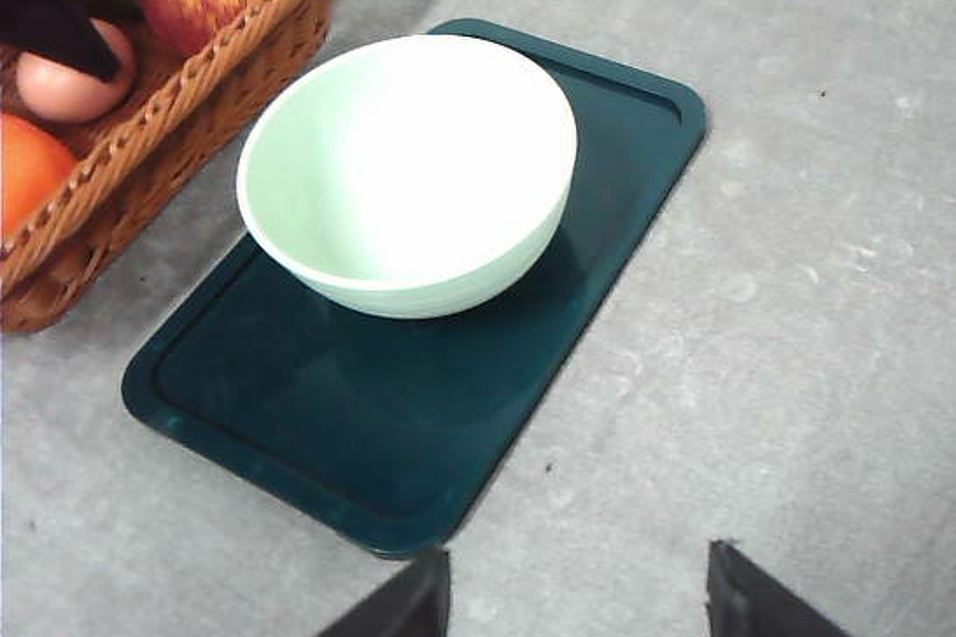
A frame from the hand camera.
width of the pale green bowl, in centimeters?
13.1 centimetres.

Measure the dark tray at (440, 417) to the wicker basket at (167, 119), straight line. Use centimeters.
17.1 centimetres.

How far away from the viewer does the wicker basket sit, in centimeters?
33.4 centimetres.

I'd like the distance from the camera to the pale green bowl. Use centimeters.
36.4 centimetres.

